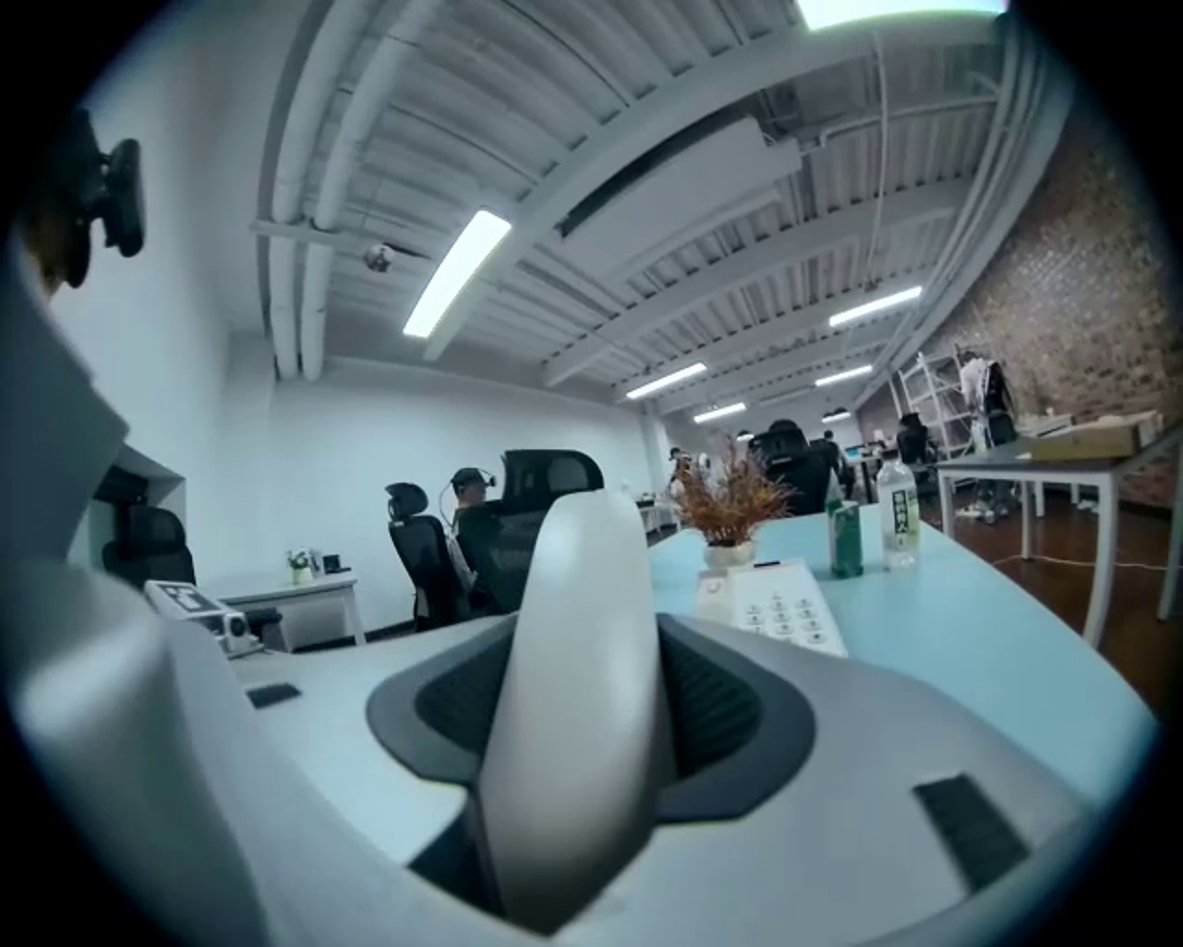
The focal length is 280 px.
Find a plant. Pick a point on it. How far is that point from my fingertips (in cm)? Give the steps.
Where the fingertips would meet: at (576, 604), depth: about 10.7 cm
Plant: at (729, 507), depth: about 44.6 cm
Forward = object depth - fingertip depth = 44.6 - 10.7 = 33.9 cm
Right of the fingertips: about 23.7 cm
Down from the fingertips: about 0.5 cm
Straight-line distance = sqrt(forward^2 + right^2 + down^2) = sqrt(33.9^2 + 23.7^2 + 0.5^2) = 41.4 cm
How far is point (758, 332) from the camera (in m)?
3.084
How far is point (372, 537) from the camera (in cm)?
210.2
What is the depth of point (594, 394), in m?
4.213
